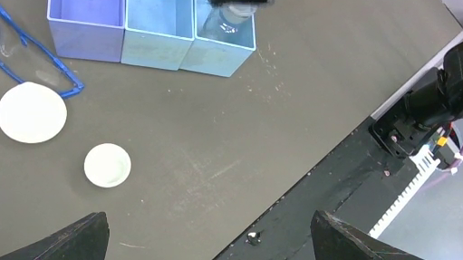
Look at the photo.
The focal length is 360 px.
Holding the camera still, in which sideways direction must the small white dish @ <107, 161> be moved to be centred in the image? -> right
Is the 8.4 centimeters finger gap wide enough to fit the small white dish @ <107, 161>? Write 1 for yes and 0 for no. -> 1
